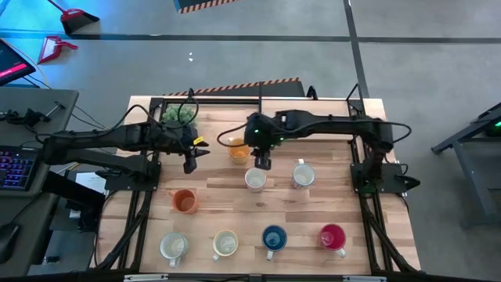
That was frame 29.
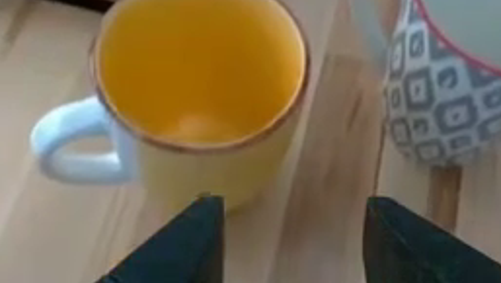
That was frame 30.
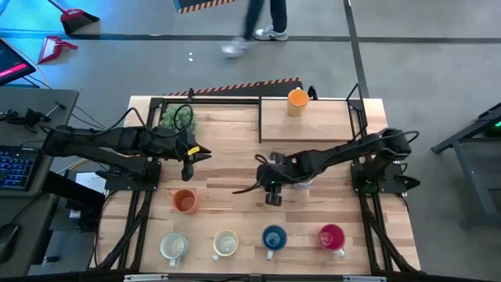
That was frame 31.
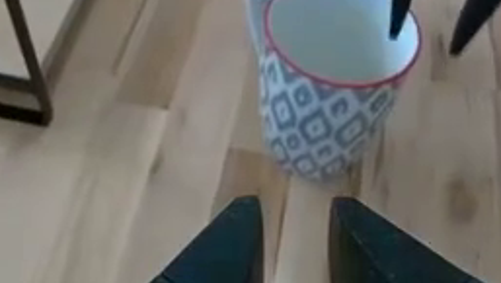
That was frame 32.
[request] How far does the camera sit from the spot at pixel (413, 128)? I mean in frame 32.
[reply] 43.2cm
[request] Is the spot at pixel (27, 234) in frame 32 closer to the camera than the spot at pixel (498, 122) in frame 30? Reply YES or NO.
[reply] NO
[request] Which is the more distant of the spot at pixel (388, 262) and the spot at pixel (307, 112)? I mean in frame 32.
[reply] the spot at pixel (307, 112)
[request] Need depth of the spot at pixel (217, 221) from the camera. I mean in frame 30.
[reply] 9.6cm
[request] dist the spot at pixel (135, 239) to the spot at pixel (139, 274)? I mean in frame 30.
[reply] 24.8cm
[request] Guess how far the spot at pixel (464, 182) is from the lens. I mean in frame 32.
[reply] 40.9cm
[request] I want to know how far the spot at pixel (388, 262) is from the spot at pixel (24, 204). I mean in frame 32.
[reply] 33.3cm
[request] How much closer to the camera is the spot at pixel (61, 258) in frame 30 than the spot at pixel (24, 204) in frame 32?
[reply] 6.6cm
